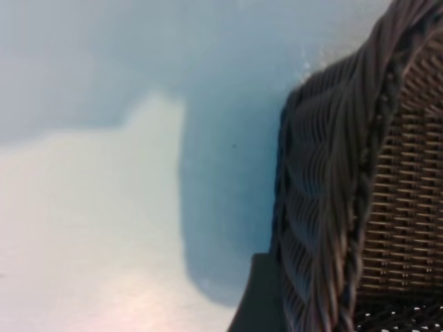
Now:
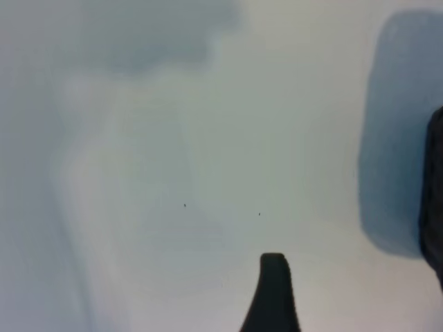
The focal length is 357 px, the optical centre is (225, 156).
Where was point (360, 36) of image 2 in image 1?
out of view
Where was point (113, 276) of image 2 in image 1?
out of view
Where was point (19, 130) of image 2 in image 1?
out of view
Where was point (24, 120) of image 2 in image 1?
out of view
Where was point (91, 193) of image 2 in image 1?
out of view
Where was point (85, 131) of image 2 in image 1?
out of view
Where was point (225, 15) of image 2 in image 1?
out of view
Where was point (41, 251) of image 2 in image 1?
out of view
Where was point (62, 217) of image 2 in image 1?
out of view
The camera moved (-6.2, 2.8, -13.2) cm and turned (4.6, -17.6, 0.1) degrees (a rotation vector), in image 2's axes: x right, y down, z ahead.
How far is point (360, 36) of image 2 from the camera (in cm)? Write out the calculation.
Same point in image 1: out of view, so can't triangulate
Depth by eye ≈ 31.5 cm
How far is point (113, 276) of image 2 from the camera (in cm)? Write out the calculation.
Same point in image 1: out of view, so can't triangulate
Depth by eye ≈ 29.8 cm
